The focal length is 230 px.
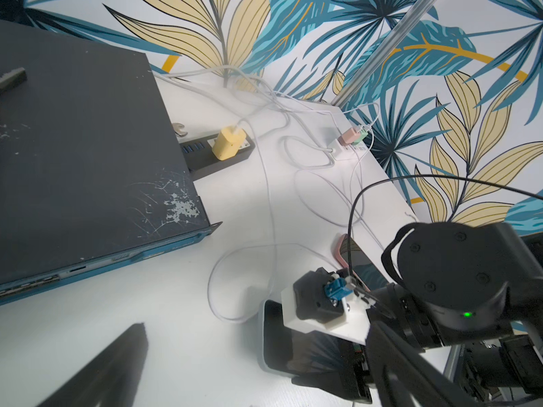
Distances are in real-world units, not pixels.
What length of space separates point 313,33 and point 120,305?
2.234ft

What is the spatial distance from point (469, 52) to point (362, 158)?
37.0 centimetres

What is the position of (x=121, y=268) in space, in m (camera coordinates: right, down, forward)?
(-0.169, 0.068, 0.246)

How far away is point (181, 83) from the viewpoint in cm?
45.2

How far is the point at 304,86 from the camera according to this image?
74.6cm

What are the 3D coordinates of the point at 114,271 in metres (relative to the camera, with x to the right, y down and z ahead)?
(-0.174, 0.070, 0.240)

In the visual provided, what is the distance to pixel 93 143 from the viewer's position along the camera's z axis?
0.792 ft

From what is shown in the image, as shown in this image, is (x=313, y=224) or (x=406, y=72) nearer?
(x=313, y=224)

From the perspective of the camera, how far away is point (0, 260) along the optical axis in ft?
0.535

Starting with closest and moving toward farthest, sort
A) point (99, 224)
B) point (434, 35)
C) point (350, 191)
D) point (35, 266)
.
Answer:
point (35, 266) → point (99, 224) → point (350, 191) → point (434, 35)

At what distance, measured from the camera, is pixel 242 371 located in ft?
0.876

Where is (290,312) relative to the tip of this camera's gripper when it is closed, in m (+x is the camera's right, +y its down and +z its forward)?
(0.023, 0.040, 0.110)

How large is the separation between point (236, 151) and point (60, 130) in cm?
23.0

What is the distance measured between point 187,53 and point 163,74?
6.4 cm

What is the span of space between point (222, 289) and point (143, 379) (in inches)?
4.59

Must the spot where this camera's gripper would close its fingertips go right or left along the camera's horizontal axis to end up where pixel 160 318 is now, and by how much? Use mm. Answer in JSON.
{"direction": "left", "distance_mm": 117}

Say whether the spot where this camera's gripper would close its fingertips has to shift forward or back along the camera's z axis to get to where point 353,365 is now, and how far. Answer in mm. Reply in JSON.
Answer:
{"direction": "forward", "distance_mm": 122}

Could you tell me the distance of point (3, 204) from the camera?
0.177 meters

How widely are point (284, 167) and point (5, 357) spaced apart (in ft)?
1.518

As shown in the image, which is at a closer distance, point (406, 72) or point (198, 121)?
point (198, 121)

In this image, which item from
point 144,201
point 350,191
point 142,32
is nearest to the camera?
point 144,201

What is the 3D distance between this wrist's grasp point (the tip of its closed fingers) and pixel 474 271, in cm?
15.3

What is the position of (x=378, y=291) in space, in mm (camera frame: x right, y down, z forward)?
(104, 81, 232)

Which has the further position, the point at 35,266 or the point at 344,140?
the point at 344,140

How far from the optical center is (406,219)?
0.733 meters

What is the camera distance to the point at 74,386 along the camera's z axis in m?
0.059

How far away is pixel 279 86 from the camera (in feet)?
2.238
